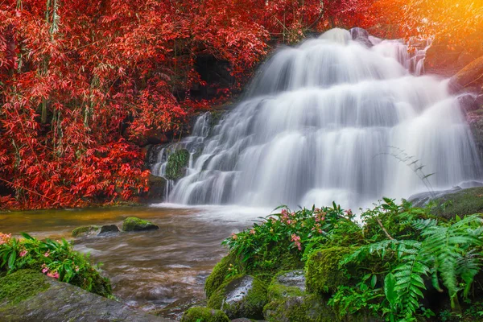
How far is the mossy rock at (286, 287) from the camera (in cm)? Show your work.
Opposite edges: (267, 288), (305, 281)
Real size ≈ 30.9 cm
Size in the image = √((305 − 267)² + (288 − 281)²) = 39 px
Focal length ≈ 360 px
Depth = focal length × real size / size in the image = 360 × 30.9 / 39 = 285.2 cm
